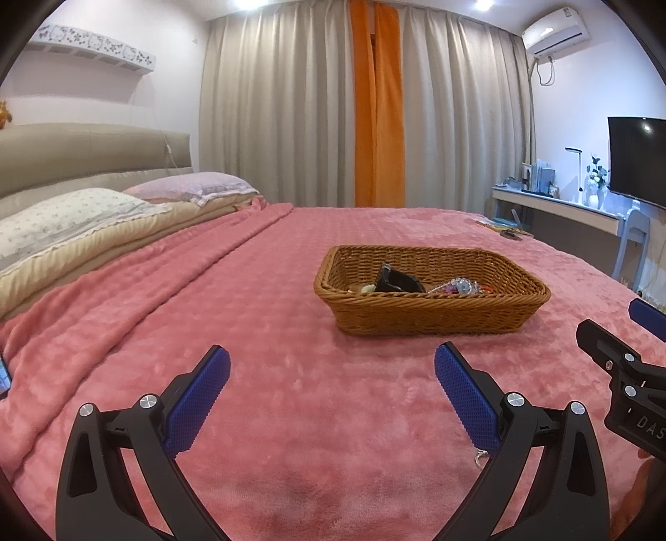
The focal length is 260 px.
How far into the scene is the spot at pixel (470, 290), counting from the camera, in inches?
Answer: Approximately 11.7in.
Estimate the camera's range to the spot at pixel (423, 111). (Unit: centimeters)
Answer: Approximately 172.4cm.
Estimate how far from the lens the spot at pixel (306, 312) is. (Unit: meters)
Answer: Approximately 0.331m.
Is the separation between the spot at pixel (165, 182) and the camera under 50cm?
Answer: No.
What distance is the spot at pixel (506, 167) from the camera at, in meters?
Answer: Approximately 1.797m.
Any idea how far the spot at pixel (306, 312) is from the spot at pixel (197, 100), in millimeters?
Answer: Approximately 2437mm.
